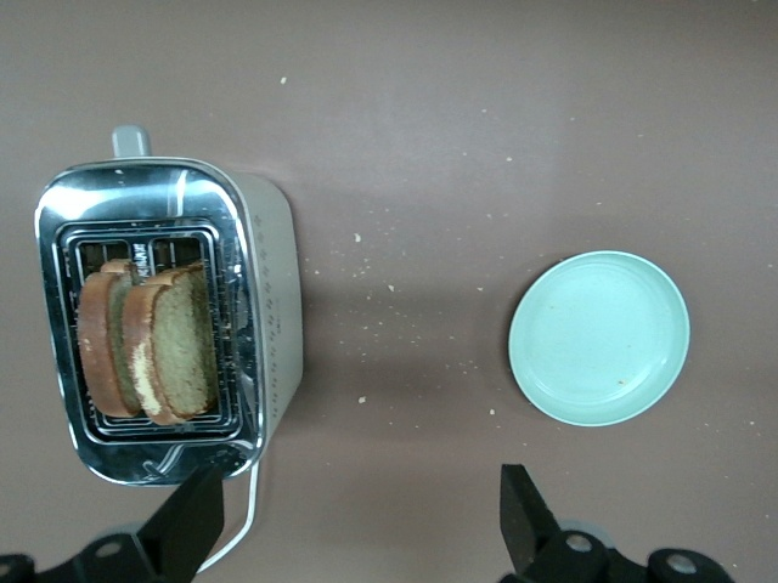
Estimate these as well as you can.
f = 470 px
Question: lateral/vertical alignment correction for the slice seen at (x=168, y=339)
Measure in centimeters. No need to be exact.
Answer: The offset is 14 cm to the left and 2 cm up.

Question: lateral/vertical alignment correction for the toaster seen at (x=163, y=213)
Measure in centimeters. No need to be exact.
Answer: The offset is 15 cm to the left and 11 cm up.

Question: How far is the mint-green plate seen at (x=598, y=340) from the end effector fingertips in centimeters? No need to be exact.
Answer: The fingertips are 44 cm from the mint-green plate seen at (x=598, y=340).

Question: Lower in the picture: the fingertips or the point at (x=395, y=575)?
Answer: The point at (x=395, y=575) is lower in the picture.

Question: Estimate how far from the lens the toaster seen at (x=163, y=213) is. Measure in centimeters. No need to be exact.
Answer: Depth: 32 cm.

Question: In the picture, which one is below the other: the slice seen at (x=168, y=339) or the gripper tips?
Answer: The gripper tips appear below the slice seen at (x=168, y=339) in the picture.

